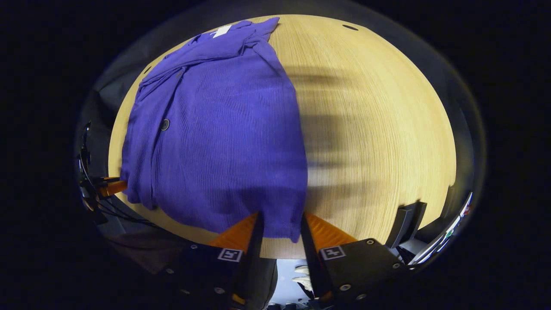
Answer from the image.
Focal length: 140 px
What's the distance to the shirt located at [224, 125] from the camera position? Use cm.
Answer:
14.2
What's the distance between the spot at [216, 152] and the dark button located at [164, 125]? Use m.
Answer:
0.120
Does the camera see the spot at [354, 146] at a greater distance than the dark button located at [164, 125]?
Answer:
no
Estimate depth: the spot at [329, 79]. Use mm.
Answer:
144
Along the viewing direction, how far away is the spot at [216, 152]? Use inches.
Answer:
5.5
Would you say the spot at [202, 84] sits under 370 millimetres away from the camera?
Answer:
yes
